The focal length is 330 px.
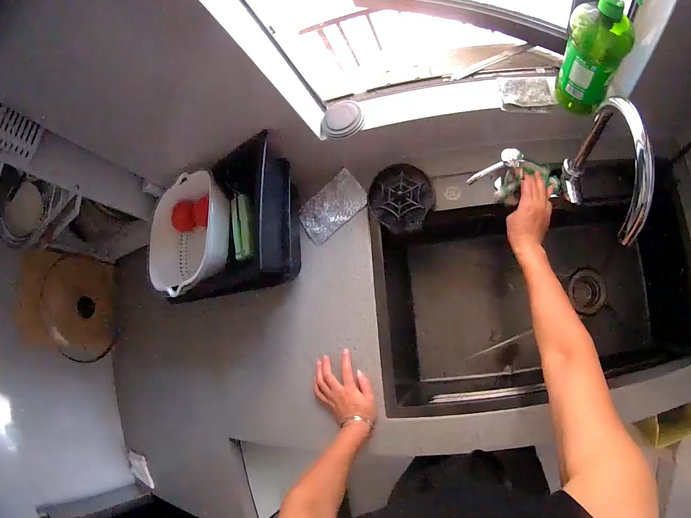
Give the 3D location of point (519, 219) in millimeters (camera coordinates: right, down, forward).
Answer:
(280, -67, 471)

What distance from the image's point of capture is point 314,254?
2.117 ft

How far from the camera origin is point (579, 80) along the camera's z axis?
326mm

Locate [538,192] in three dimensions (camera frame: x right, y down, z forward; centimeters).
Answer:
(32.5, -11.8, 47.7)

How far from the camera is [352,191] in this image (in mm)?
636

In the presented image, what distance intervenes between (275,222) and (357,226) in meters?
0.162

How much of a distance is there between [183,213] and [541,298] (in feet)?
2.204

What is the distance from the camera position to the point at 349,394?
543mm

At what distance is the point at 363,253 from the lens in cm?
60.8

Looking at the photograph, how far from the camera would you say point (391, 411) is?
53.9 cm

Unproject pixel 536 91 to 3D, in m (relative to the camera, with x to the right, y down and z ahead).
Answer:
(0.308, -0.289, 0.423)

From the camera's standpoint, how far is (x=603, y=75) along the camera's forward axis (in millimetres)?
293

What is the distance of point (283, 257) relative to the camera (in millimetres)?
550

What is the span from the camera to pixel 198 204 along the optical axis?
596 mm
